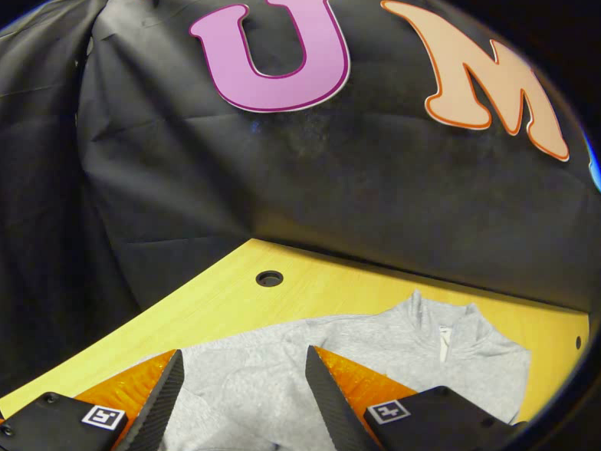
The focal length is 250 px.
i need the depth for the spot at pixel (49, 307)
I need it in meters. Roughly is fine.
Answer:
approx. 0.35 meters
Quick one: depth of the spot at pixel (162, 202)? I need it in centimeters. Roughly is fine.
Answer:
approx. 52 centimeters
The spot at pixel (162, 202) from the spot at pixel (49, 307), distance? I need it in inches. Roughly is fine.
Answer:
approx. 18 inches
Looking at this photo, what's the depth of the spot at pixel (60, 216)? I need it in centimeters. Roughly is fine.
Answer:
approx. 40 centimeters
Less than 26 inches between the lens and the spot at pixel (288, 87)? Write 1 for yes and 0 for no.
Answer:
1
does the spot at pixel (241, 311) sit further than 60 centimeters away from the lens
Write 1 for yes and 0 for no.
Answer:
0
